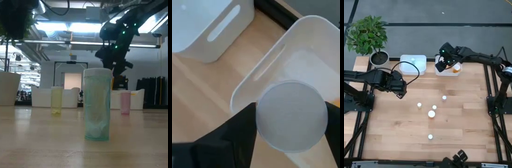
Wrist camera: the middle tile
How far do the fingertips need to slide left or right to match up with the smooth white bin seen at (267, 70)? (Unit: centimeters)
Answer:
Seen from the wrist camera, the smooth white bin seen at (267, 70) is offset from the fingertips by 2.1 centimeters left.
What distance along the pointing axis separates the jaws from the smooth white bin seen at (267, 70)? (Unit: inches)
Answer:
The smooth white bin seen at (267, 70) lies ahead of the gripper tips, along the gripper axis, by 3.6 inches.
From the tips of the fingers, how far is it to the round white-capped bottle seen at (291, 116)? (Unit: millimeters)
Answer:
The distance separating the round white-capped bottle seen at (291, 116) from the fingertips is 15 millimeters.
